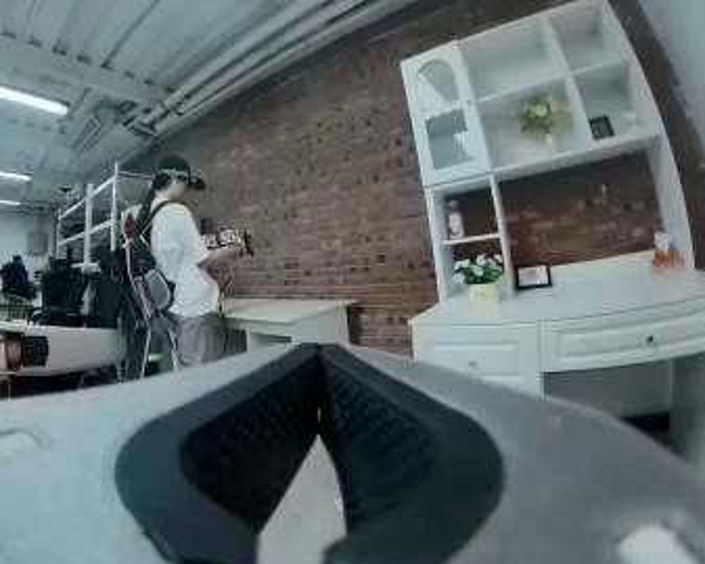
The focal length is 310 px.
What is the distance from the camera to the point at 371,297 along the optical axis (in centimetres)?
189.5

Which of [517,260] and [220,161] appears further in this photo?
[220,161]

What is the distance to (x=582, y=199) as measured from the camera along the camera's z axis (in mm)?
1280

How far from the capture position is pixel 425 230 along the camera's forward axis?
1686 millimetres

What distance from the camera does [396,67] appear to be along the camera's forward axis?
63.83 inches

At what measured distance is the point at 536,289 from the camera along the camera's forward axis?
1.307 m

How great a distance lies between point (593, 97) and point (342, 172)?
1436 mm

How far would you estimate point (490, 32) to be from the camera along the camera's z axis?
1.070 meters

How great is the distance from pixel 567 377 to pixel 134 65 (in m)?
3.767

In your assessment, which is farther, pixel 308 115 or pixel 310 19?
pixel 308 115

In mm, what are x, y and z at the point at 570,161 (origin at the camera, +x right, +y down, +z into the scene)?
(939, -450, 1150)

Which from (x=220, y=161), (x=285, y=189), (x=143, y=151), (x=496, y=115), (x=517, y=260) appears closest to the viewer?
(x=496, y=115)

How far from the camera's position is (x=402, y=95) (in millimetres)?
1633

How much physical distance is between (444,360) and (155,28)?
2.931 meters

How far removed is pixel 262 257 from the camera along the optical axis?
230.7 centimetres

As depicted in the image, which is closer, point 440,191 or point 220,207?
point 440,191

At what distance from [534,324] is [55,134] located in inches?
208.68

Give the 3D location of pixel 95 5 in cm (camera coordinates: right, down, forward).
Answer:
(-189.7, -187.0, 126.2)

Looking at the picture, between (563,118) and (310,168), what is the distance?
4.966 ft

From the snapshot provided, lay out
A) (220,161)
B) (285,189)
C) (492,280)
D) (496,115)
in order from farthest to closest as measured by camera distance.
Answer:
(220,161) > (285,189) > (496,115) > (492,280)

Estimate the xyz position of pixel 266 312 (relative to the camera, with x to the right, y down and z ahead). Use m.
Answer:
(-0.443, 0.169, 1.666)

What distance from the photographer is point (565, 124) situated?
1141mm

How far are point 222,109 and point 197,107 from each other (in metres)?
0.238
